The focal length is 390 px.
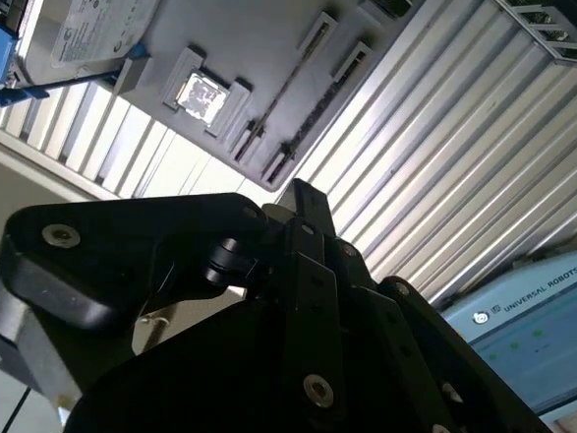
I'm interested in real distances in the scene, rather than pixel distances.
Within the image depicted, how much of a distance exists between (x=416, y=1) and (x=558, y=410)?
49.5cm

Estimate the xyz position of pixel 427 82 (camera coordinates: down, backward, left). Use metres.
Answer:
(-0.117, -0.340, -0.121)

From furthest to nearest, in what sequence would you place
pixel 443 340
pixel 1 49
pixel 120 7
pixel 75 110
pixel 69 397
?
pixel 75 110, pixel 120 7, pixel 1 49, pixel 443 340, pixel 69 397

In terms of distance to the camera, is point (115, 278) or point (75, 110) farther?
point (75, 110)

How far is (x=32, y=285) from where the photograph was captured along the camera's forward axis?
2.67 inches

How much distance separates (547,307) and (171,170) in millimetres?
412

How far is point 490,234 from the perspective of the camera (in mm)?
404

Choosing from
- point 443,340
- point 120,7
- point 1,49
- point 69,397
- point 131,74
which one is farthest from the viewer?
point 131,74

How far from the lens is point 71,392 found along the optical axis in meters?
0.063

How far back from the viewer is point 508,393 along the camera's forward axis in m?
0.089

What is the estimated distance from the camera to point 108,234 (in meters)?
0.081

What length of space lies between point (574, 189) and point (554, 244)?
0.206 ft

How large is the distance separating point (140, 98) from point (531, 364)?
0.504 m

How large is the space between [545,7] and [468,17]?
12.1cm

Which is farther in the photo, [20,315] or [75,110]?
[75,110]

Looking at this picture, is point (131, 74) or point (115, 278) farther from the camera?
point (131, 74)

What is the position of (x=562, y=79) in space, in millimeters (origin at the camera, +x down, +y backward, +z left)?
(-118, -334, -236)

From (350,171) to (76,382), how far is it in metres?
0.339

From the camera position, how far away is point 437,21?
31.8 centimetres

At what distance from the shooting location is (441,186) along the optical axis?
383 mm

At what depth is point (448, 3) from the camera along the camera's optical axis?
1.023 ft

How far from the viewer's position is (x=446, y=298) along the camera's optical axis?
0.445 meters

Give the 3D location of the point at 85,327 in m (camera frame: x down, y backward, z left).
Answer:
(0.020, -0.069, 0.036)
